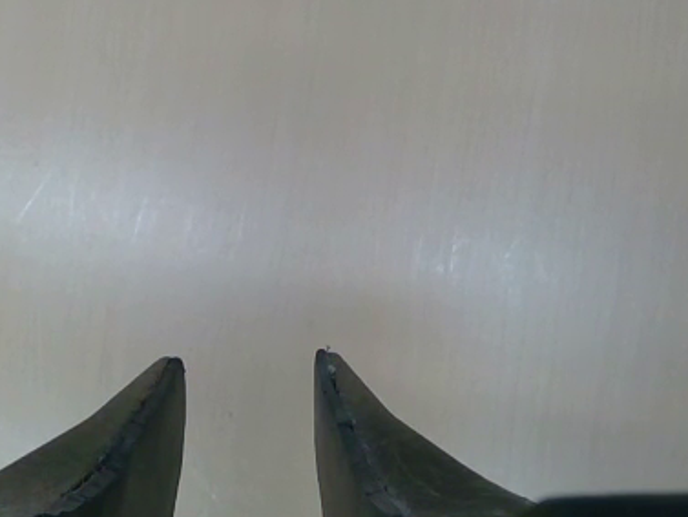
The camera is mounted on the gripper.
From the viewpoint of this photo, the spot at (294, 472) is 28.0 centimetres away.
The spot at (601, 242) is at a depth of 27.9 centimetres.
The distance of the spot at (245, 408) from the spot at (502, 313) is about 10.6 centimetres.
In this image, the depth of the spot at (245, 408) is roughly 28.3 centimetres.
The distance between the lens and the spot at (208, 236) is 28.8 centimetres.
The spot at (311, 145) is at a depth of 28.8 centimetres.
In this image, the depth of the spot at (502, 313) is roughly 27.9 centimetres.
